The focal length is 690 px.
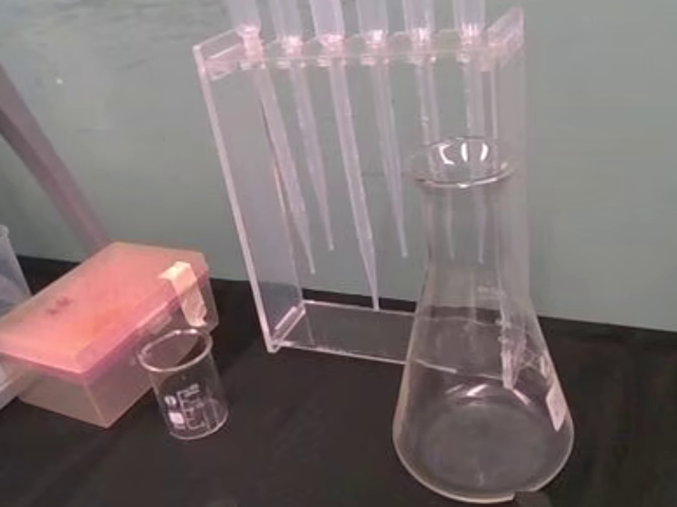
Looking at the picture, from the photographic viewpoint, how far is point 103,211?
956 mm

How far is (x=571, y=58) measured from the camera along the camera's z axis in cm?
58.3

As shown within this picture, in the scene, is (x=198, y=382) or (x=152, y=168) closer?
(x=198, y=382)

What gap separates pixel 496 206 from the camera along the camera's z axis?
0.267 m

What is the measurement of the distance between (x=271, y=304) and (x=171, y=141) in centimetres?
47.7

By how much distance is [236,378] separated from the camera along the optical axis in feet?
1.361

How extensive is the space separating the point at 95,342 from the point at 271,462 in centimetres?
12.0

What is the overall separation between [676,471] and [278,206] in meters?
0.257

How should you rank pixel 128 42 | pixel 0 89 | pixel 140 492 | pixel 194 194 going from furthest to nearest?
1. pixel 194 194
2. pixel 128 42
3. pixel 0 89
4. pixel 140 492

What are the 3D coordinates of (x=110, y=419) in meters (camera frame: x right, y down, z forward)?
(-0.132, 0.096, 0.393)

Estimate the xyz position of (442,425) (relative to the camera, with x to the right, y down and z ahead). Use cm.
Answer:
(5.1, 8.5, 33.6)

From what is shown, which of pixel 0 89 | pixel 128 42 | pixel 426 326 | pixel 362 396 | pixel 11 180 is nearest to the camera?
pixel 426 326

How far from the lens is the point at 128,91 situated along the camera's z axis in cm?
82.8

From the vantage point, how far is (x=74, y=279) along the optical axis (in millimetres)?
445

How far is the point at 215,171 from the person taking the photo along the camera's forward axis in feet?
2.733

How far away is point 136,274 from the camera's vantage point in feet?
1.434

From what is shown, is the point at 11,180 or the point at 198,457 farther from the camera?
the point at 11,180

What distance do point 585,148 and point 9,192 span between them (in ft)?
2.686

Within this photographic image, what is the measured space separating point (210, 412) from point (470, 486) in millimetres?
145

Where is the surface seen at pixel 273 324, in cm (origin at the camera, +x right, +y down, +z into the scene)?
(-4.1, 4.5, 42.8)

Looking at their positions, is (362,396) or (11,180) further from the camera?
(11,180)

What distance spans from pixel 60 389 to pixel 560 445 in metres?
0.275

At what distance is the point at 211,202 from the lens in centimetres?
86.2
